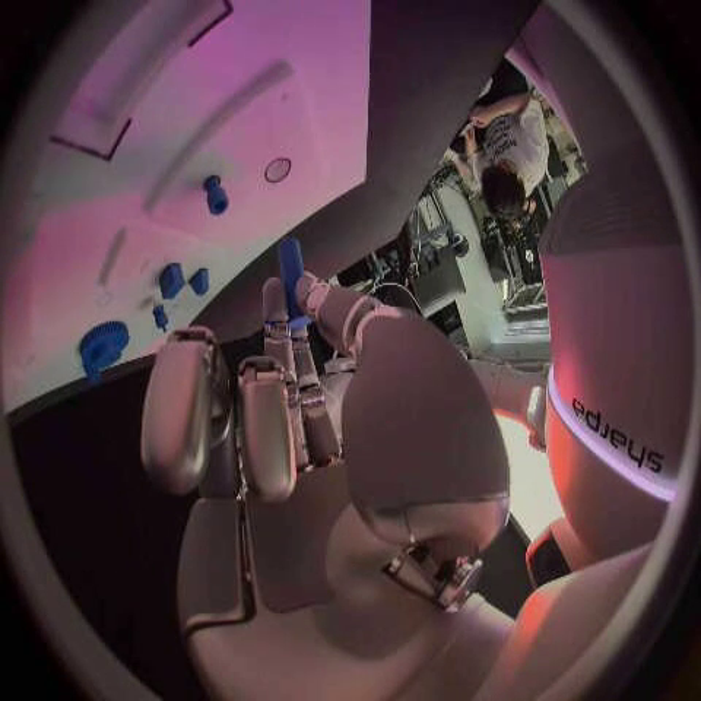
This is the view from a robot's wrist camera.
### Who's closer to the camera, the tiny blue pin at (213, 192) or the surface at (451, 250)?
tiny blue pin at (213, 192)

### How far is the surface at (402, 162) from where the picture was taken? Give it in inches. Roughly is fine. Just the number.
8

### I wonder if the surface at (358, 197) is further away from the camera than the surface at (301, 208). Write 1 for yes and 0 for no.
1

